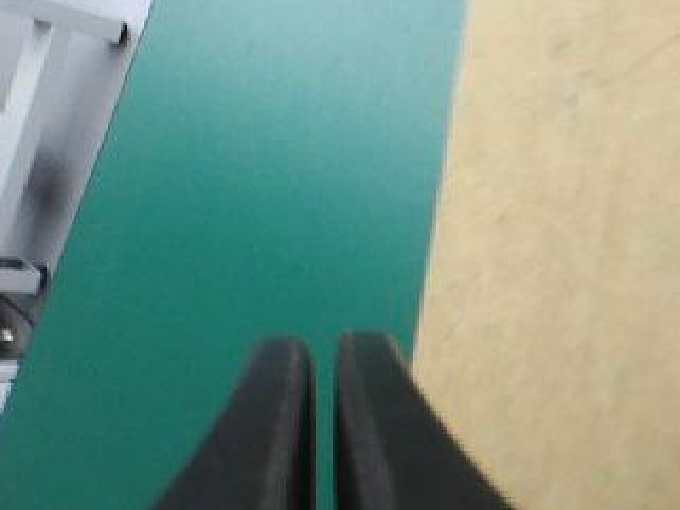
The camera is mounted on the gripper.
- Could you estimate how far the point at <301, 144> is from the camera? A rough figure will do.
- 0.52 meters.
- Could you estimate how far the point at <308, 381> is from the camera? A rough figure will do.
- 0.11 meters.
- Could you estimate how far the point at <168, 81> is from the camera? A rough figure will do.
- 0.61 meters.
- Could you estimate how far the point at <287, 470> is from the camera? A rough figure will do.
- 0.09 meters.
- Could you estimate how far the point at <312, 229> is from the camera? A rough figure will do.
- 0.51 meters.
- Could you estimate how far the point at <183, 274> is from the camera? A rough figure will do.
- 0.58 meters.
